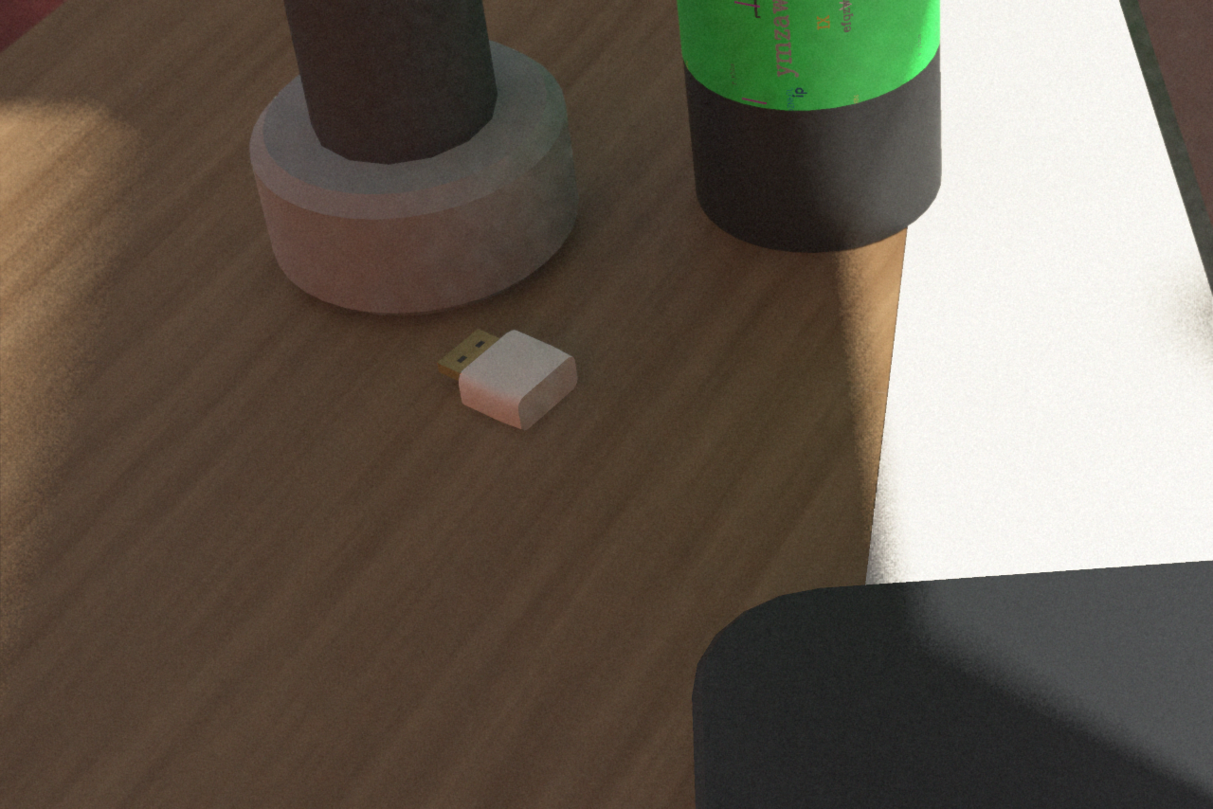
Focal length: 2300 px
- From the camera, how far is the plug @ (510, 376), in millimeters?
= 502
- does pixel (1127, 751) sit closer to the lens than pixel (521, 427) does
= Yes
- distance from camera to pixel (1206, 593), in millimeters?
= 431
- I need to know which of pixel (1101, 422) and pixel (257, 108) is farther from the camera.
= pixel (257, 108)
